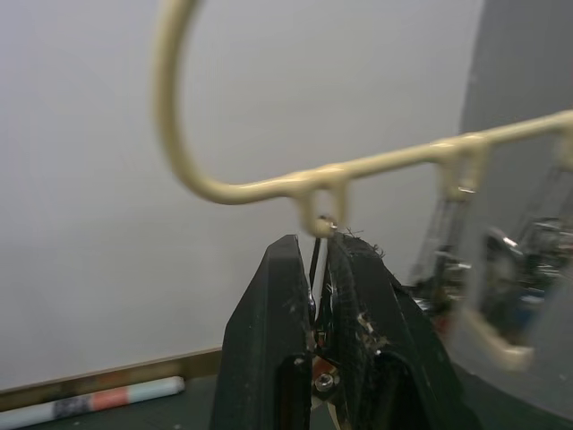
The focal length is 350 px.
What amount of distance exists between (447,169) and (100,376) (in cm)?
107.2

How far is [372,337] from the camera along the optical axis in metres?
0.061

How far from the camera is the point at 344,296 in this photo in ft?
0.246

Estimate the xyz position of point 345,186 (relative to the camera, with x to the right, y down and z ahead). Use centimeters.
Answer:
(1.8, -0.8, 10.6)

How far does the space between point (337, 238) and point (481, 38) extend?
0.881 meters

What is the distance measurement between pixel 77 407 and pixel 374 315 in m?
1.098

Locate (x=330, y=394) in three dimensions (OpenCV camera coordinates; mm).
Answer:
(11, 45, 85)

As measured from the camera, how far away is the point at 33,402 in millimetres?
916

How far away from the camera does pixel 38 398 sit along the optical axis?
3.005 ft

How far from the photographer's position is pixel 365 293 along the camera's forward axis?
2.73 inches

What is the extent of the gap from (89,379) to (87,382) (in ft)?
0.035

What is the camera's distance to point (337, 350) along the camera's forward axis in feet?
0.248

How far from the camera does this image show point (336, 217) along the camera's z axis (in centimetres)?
10.8

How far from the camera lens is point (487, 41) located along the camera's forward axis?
0.749m

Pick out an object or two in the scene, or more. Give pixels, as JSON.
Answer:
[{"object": "small dark metal clip", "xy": [315, 262]}, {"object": "clip hanger", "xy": [376, 163]}]
